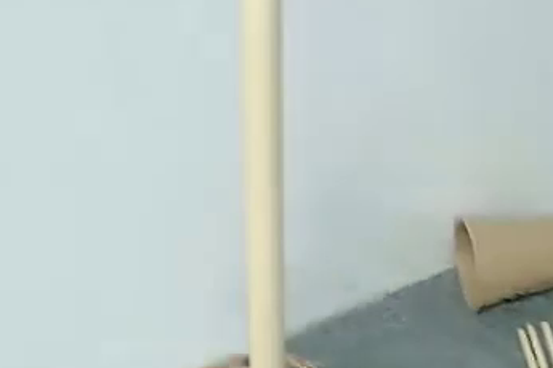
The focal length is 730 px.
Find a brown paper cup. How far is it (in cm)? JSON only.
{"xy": [508, 260], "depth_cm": 49.2}
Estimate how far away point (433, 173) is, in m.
0.553
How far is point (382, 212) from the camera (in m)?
0.561
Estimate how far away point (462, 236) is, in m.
0.549
